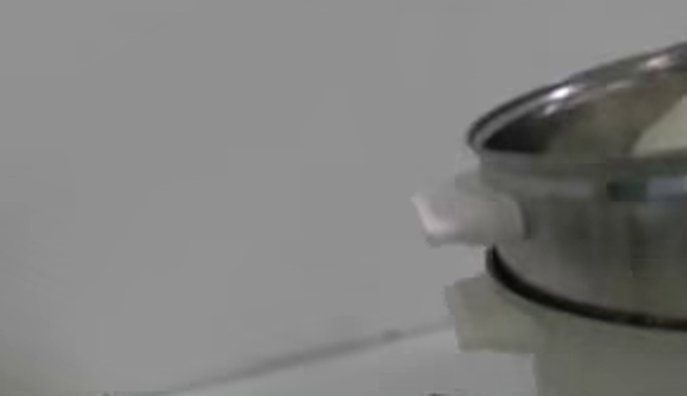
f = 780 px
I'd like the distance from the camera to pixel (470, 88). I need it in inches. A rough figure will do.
It's roughly 28 in from the lens.
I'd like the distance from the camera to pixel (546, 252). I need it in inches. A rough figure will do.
It's roughly 15 in from the lens.
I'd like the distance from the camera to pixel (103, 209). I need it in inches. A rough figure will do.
It's roughly 28 in from the lens.
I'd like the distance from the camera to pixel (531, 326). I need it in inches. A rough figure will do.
It's roughly 16 in from the lens.
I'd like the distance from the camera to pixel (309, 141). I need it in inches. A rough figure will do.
It's roughly 28 in from the lens.
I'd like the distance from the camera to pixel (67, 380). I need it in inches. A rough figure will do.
It's roughly 29 in from the lens.
